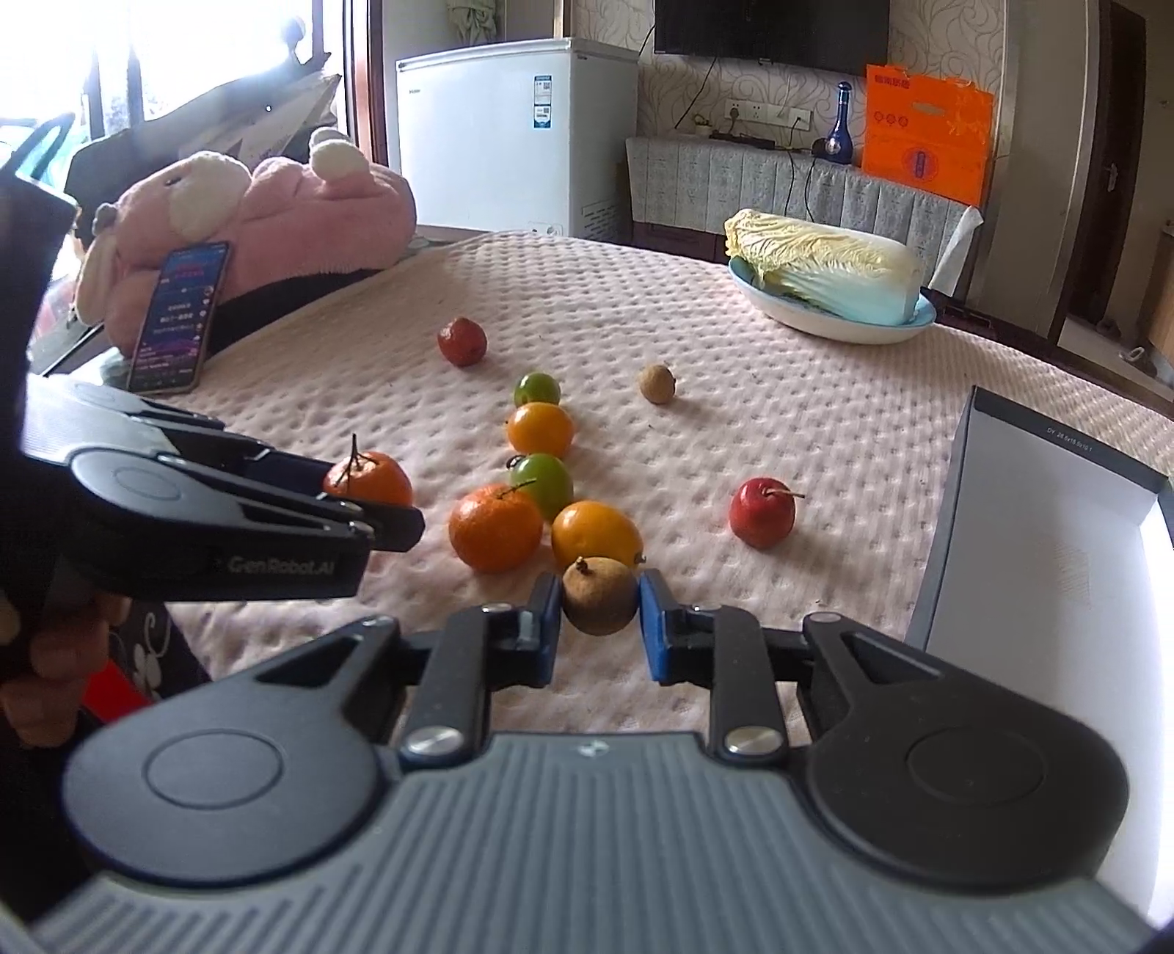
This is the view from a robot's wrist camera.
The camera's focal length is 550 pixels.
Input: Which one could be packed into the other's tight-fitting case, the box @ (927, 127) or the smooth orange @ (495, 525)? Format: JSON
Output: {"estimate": "the smooth orange"}
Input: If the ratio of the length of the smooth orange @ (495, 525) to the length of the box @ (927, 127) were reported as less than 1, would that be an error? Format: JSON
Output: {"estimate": "no"}
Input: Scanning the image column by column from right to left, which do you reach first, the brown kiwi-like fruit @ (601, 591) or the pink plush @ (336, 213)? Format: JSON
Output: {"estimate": "the brown kiwi-like fruit"}
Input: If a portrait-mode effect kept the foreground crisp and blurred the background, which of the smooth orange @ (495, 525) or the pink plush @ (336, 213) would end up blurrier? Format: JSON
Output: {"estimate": "the pink plush"}
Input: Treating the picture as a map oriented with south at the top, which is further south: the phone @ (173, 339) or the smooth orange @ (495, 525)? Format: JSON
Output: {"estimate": "the phone"}
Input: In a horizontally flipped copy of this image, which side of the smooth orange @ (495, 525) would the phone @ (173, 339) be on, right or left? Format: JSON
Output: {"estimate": "right"}
